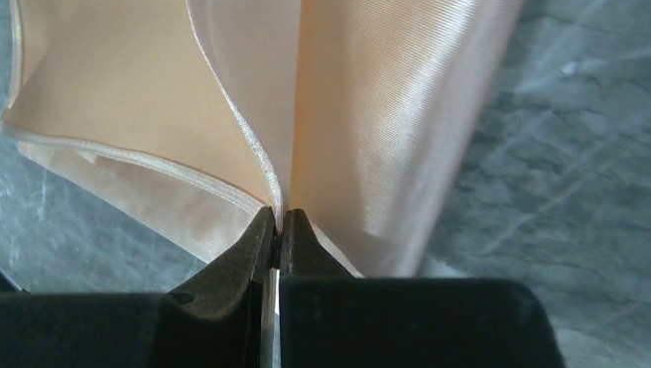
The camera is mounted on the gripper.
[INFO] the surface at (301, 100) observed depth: 5.8 in
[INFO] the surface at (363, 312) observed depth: 1.3 in
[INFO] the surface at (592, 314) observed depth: 5.0 in
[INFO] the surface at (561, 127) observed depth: 4.5 in
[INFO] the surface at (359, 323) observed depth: 1.3 in
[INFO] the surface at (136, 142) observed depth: 7.9 in
